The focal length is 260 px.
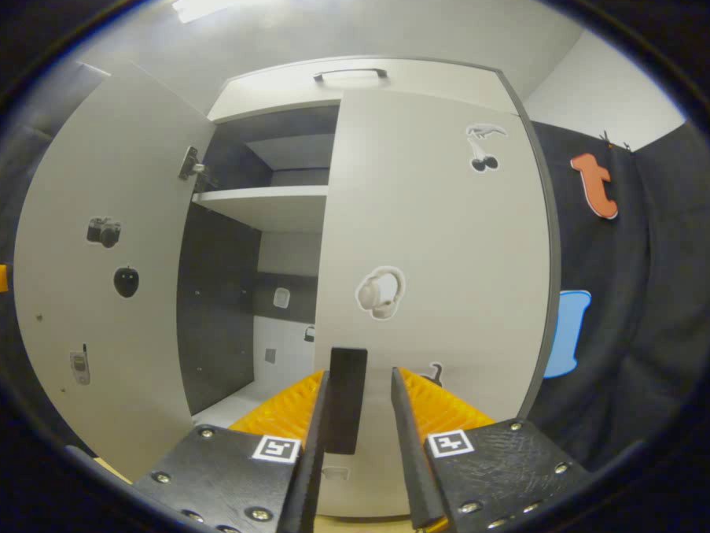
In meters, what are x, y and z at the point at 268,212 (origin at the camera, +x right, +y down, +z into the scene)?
(-0.151, -0.107, 0.413)

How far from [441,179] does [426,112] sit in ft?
0.412

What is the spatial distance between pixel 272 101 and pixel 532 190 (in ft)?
1.337

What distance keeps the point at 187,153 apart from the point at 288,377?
586 millimetres

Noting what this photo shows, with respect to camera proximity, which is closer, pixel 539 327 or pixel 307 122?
pixel 539 327

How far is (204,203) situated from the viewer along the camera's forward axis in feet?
1.170

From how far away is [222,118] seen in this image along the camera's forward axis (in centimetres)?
32.3

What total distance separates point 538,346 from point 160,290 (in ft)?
1.622

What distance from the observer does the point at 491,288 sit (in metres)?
0.246

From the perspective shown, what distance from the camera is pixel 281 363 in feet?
1.858

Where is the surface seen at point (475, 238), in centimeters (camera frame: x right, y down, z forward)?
(13.2, -3.4, 25.3)

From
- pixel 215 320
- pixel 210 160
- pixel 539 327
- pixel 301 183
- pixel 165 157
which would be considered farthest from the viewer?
pixel 301 183

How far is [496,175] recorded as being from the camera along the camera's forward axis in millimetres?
253

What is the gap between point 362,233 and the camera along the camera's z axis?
0.266 metres

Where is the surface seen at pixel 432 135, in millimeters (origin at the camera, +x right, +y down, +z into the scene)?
(99, -190, 271)

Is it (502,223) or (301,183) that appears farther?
(301,183)

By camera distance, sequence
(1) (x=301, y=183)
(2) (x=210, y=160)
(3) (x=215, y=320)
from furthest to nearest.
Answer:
(1) (x=301, y=183) > (3) (x=215, y=320) > (2) (x=210, y=160)

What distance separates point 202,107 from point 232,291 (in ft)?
1.413

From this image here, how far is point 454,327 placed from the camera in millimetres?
246

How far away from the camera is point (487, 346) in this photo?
238 millimetres

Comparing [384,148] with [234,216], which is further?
[234,216]

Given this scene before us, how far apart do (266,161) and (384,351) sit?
0.536 m

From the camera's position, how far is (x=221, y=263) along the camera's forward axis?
1.475 feet
